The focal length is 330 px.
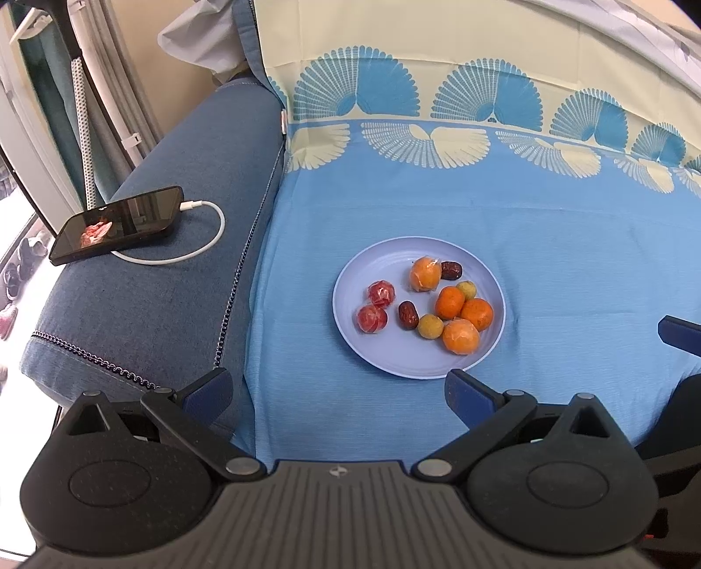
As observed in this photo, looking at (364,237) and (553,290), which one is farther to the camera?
(364,237)

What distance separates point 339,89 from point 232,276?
0.457 meters

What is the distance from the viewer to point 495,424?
75 mm

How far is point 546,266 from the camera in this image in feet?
1.267

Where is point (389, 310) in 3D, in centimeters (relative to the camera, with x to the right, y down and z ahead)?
(5.5, 2.0, 37.1)

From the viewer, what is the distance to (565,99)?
0.514 meters

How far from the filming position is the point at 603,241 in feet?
1.314

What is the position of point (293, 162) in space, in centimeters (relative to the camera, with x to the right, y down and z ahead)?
(-9.3, -25.6, 60.1)

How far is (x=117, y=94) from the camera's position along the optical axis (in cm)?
59.2

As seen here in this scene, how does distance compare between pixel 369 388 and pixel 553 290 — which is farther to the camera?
pixel 553 290

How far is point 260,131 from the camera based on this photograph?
49.2 cm

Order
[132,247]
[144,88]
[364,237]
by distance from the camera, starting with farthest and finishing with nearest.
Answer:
[144,88] → [364,237] → [132,247]

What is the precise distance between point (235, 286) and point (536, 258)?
15.81 inches

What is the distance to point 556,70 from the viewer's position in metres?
0.473

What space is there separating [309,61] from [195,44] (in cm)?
25.7

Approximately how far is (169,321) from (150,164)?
0.248m

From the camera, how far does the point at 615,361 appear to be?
287 millimetres

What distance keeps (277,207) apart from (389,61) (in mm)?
382

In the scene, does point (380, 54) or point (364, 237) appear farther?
point (380, 54)

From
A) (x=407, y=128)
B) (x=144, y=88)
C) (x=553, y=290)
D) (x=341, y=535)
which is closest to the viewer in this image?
(x=341, y=535)

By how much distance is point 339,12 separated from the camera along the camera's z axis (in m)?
0.460

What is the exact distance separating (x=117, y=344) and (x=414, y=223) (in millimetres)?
409

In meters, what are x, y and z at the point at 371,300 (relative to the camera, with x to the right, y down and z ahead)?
(0.034, 0.009, 0.364)
